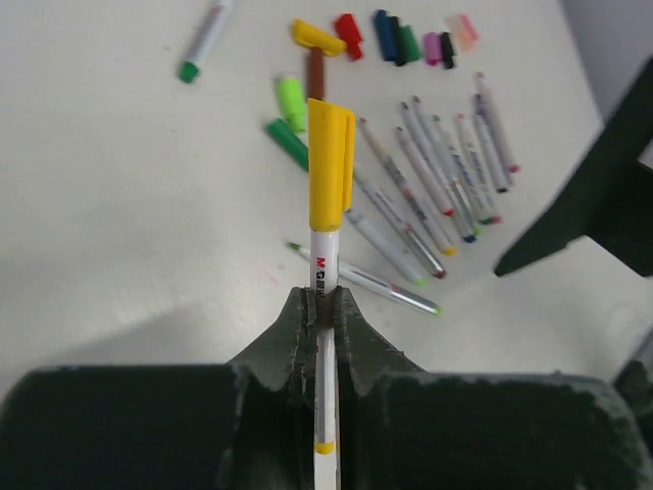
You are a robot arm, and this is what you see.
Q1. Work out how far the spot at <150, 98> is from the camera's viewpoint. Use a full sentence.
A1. Seen from the camera, the spot at <150, 98> lies at a depth of 22 centimeters.

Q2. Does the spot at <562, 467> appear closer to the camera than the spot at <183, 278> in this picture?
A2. yes

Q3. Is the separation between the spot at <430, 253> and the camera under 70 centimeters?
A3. yes

